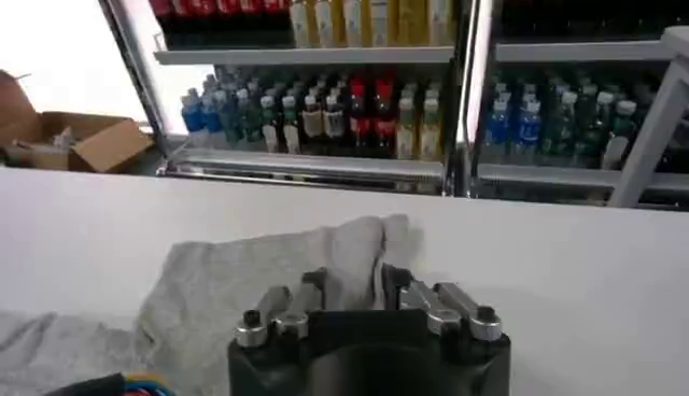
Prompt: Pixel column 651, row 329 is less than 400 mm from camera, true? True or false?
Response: true

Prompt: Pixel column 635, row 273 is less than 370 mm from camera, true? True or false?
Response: true

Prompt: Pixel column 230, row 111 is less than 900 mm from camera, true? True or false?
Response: false

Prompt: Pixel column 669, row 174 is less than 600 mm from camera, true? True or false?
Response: false

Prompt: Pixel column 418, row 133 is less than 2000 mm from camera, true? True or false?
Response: true

